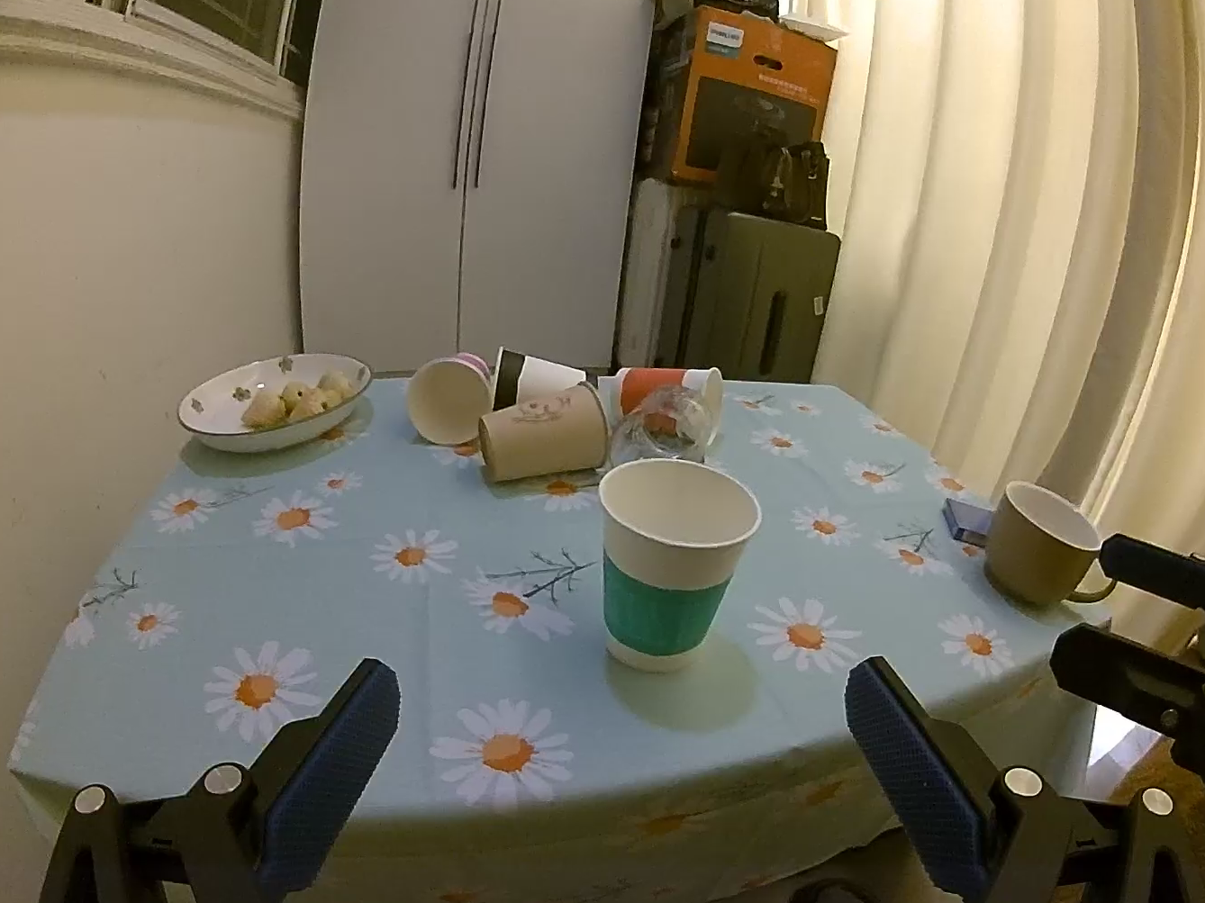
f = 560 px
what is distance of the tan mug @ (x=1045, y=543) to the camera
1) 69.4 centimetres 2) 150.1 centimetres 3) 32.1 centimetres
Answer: 3)
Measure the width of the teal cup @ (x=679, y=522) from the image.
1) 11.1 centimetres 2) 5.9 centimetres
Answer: 2)
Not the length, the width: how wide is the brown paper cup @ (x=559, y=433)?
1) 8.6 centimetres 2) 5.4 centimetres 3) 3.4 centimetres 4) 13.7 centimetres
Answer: 2)
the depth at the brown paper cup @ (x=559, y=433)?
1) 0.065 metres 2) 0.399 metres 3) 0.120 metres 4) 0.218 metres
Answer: 2)
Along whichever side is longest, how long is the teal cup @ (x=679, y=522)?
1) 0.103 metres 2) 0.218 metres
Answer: 1)
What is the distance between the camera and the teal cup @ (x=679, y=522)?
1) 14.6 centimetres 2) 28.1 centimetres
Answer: 2)
